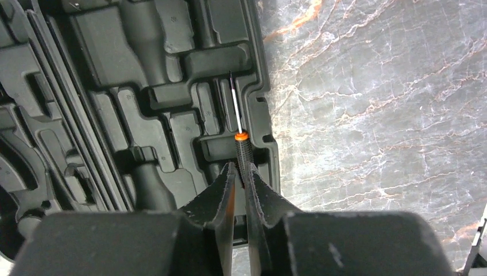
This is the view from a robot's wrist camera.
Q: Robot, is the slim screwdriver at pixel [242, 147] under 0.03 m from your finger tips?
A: no
